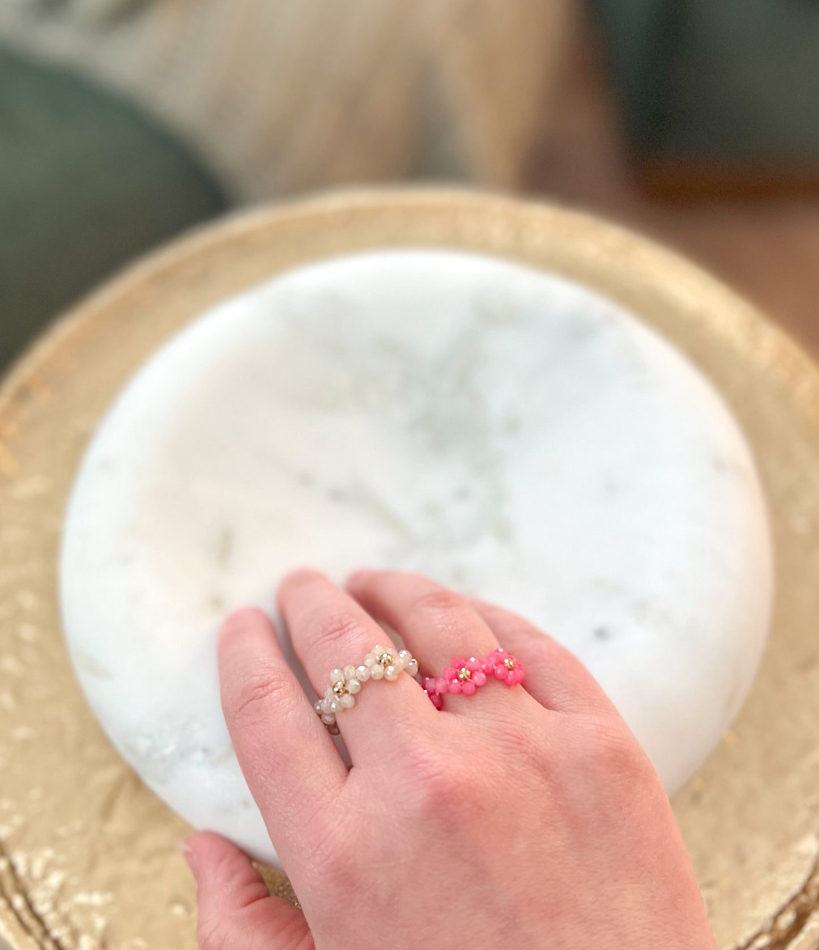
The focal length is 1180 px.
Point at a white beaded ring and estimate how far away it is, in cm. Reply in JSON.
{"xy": [359, 677], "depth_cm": 26.2}
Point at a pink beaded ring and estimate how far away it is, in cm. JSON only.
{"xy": [473, 675], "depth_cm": 26.5}
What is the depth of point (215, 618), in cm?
30.3
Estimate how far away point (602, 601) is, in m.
0.306
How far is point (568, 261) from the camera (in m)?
0.396
